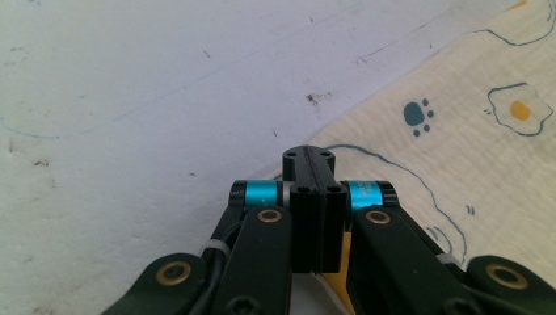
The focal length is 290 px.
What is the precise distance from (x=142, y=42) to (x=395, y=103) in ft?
0.43

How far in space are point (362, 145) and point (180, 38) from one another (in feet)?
0.35

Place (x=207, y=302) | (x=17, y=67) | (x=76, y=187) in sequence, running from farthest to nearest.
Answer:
(x=17, y=67) → (x=76, y=187) → (x=207, y=302)

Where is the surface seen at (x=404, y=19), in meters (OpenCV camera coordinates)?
(0.078, -0.086, 0.175)

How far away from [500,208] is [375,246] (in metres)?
0.10

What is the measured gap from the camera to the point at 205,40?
0.487 feet

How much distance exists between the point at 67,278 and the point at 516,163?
0.19m

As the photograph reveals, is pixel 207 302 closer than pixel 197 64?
Yes

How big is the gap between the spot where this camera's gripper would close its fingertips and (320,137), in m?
0.02

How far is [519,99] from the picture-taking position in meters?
0.15

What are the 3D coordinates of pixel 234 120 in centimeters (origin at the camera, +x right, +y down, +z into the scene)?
(-2.0, -1.7, 12.7)

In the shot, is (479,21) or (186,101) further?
(479,21)

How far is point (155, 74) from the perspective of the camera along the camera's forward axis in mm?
134

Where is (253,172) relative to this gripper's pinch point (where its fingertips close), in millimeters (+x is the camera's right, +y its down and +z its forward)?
(-20, -1, 3)

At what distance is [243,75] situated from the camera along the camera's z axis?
140mm

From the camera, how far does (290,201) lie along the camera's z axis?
3.04 inches

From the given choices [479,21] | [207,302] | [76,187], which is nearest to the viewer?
[207,302]

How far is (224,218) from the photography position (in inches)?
3.11

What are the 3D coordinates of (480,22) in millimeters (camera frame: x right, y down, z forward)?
(130, -87, 182)

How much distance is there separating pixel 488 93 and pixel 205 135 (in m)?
0.15

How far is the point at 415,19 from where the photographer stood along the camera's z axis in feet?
0.58

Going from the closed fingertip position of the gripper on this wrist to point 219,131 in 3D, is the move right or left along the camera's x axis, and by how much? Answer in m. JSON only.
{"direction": "left", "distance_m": 0.035}

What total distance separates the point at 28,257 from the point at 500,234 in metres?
0.17

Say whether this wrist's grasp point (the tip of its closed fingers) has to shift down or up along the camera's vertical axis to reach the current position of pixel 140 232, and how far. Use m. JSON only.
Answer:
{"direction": "down", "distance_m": 0.019}

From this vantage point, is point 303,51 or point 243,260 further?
point 303,51

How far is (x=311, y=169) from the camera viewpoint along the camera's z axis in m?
0.09

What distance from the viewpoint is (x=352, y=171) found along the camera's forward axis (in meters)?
0.10
